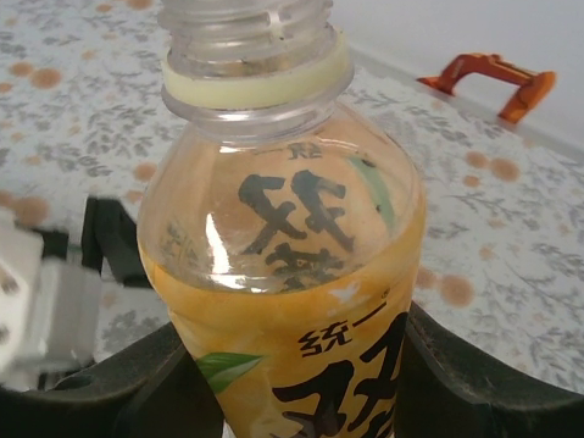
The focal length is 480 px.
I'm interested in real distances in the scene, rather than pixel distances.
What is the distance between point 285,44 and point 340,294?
0.040m

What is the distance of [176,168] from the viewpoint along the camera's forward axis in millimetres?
88

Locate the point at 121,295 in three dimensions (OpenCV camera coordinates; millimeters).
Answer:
(-184, 83, 524)

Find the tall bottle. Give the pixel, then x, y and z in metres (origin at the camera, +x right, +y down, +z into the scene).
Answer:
(287,260), at (-0.001, 0.007, 0.077)

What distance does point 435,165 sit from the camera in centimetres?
63.6

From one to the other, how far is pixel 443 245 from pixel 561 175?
21.8 centimetres

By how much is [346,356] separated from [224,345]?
0.023 m

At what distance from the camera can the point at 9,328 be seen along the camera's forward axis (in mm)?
191

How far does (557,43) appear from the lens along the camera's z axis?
0.596 m

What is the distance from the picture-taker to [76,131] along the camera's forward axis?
0.638 metres

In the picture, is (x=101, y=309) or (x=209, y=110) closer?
(x=209, y=110)

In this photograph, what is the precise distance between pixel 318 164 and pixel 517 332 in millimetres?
521

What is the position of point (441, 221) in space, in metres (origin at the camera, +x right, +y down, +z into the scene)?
(0.187, 0.003, 0.590)

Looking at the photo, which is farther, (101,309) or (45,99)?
(45,99)

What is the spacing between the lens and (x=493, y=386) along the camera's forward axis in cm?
7.0

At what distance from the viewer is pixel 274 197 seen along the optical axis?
79 mm

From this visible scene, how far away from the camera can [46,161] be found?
0.612 metres

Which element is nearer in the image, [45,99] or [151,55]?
[45,99]
